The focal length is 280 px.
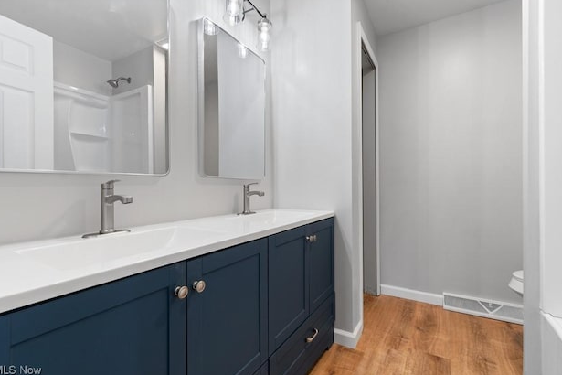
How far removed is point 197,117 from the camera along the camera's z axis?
1.50 meters

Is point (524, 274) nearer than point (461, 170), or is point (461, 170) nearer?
point (524, 274)

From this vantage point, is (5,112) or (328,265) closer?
(5,112)

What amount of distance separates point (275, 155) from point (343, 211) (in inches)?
26.5

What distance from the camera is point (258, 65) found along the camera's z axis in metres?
1.96

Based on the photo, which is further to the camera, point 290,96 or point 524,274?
point 290,96

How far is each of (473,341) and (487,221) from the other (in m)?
0.94

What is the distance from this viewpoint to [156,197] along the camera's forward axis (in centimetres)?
128

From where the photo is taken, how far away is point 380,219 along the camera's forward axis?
8.86ft

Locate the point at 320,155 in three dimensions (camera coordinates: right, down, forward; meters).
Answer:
(0.27, -0.22, 1.93)

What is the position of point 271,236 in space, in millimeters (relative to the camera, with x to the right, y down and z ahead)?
(-38, 205, 1176)

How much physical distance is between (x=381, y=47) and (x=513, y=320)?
2.55 m

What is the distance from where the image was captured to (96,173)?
1043 mm

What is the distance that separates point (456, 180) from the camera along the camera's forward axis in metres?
2.37

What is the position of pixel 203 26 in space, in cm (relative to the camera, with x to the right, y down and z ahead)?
(-41, -86, 149)

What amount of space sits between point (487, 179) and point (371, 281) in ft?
4.32

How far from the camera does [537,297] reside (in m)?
0.72

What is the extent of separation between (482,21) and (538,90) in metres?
2.20

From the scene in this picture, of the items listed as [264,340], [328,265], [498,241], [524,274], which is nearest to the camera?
[524,274]

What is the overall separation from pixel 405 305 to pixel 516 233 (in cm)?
104

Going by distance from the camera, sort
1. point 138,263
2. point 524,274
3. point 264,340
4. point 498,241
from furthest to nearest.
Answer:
point 498,241 > point 264,340 > point 524,274 > point 138,263

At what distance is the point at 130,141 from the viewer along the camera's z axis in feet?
3.89

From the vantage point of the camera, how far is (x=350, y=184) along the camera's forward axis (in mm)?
1809
